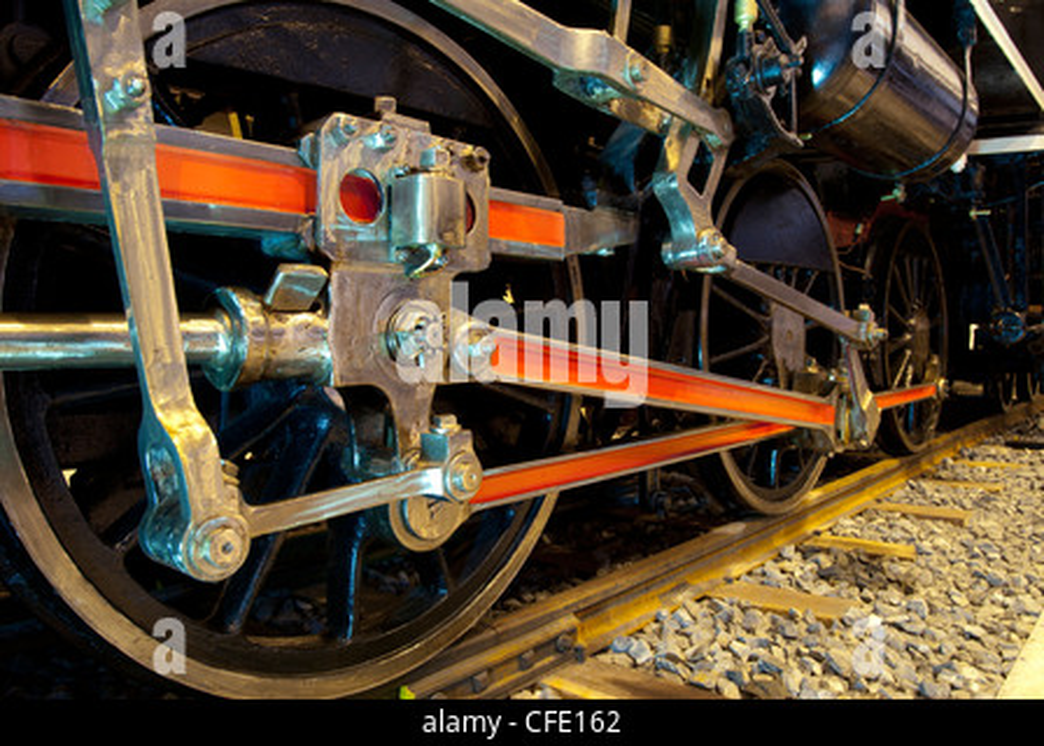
(1) Planning a pinch grasp on the nut and bolt joint at pixel x=217, y=549: how wide is it?
Solution: 0.4 feet.
(2) Planning a pinch grasp: is the hexagonal bolt at pixel x=415, y=332 narrower than the 0.23 feet finger gap? Reply YES or NO.
Solution: NO.
(3) How long is the smaller spoked wheel at pixel x=770, y=332, as best you can tell?
Solution: 4.1 feet.
(4) Between the smaller spoked wheel at pixel x=770, y=332 and the wooden railroad tie at pixel x=616, y=684, how far is it?
Solution: 5.3 feet.
(5) Could you check which is nearer to the camera, the hexagonal bolt at pixel x=415, y=332 or the nut and bolt joint at pixel x=217, y=549?
Solution: The nut and bolt joint.
